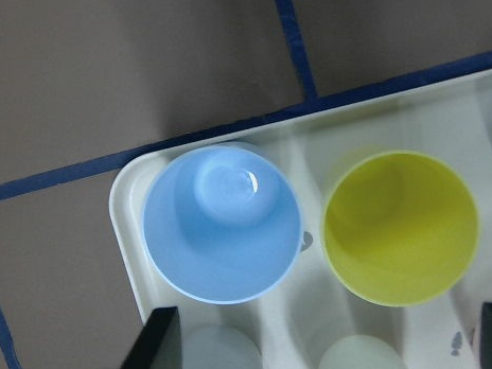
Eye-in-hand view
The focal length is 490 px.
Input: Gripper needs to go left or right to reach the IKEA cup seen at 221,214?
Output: Left
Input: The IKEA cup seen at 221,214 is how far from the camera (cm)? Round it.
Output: About 30 centimetres
